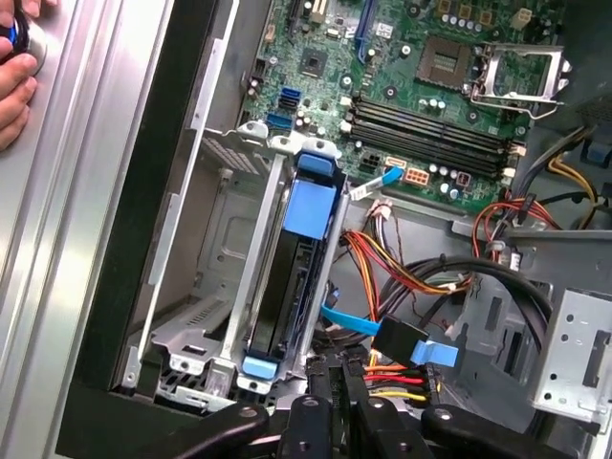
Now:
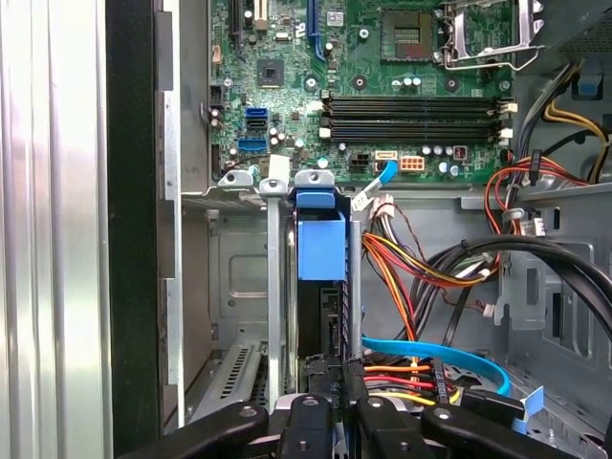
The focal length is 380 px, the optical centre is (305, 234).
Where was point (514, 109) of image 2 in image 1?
[522, 153]
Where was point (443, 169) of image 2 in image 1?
[443, 190]
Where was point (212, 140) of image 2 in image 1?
[245, 107]
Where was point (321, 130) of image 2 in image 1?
[343, 124]
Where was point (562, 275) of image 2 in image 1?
[519, 305]
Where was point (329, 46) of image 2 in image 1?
[371, 52]
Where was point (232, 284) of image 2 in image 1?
[226, 242]
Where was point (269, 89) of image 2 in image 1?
[308, 76]
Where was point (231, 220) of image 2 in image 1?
[241, 184]
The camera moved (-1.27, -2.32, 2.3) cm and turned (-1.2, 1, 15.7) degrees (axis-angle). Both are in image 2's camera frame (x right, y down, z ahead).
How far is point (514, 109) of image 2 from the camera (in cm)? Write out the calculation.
Match in image 1: (522, 153)
Lens distortion: small
With the camera's turn undone = (522, 153) rotated by (1.2, -1, -15.7) degrees = (484, 91)
Shift in x = 484 - 514 = -30 px
Pixels from centre = 484 - 305 = 179 px
Depth = (focal length · move right - pixels from centre · move ahead) / shift = (380 · (-1.27) - 179 · 2.3) / (-30) = (-482.6 - 411.7) / (-30) = -894.3 / (-30) = 29.8 cm
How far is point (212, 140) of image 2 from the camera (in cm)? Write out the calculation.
Match in image 1: (245, 107)
Lens distortion: small
With the camera's turn undone = (245, 107) rotated by (1.2, -1, -15.7) degrees = (204, 120)
Shift in y = 120 - 140 = -20 px
Pixels from centre = 120 - 234 = -114 px
Depth = (focal length · move down - pixels from centre · move ahead) / shift = (380 · (-2.32) - (-114) · 2.3) / (-20) = (-881.6 - (-262.2)) / (-20) = -619.4 / (-20) = 31.0 cm
